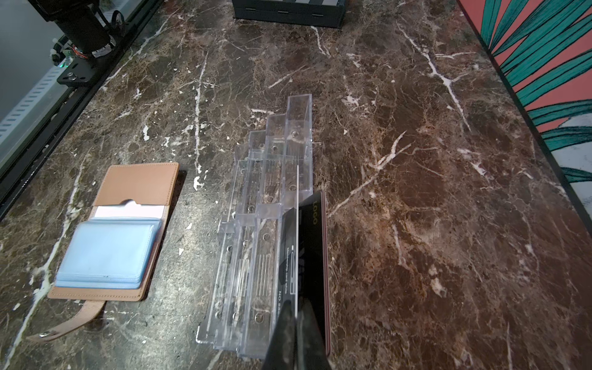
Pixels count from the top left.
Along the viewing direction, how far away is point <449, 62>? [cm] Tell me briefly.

From the lens, point <449, 62> is about 36.3 centimetres away.

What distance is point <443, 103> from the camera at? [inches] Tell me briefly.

Point <443, 103> has a depth from the camera of 12.6 inches.

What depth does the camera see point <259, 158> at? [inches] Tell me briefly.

Point <259, 158> lies at roughly 11.5 inches from the camera.

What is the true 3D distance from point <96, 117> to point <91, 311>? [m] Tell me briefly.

Going straight from point <96, 117> to point <91, 311> covers 0.298 metres.

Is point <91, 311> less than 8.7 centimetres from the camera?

no

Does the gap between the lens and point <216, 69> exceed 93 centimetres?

no

